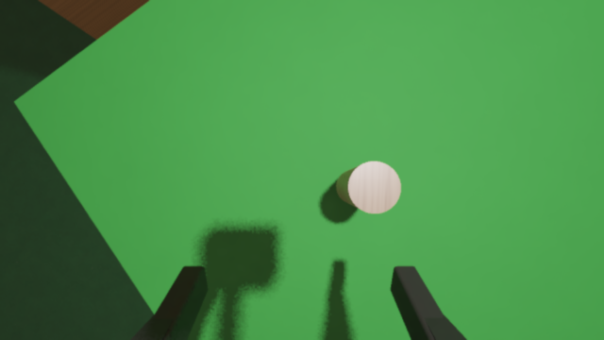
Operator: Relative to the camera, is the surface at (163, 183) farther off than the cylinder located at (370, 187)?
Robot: Yes
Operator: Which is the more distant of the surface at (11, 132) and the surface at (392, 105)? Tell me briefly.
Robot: The surface at (11, 132), it's more distant.
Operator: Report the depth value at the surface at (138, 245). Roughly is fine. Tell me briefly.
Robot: Estimated at 210 millimetres.
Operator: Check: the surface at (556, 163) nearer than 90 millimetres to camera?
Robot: No
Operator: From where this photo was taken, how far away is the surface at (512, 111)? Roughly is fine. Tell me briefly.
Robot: Around 204 millimetres.
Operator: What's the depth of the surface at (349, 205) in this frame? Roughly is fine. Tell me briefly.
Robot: The depth is 205 millimetres.
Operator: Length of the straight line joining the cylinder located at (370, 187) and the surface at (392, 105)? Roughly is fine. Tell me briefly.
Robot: Straight line: 102 millimetres.
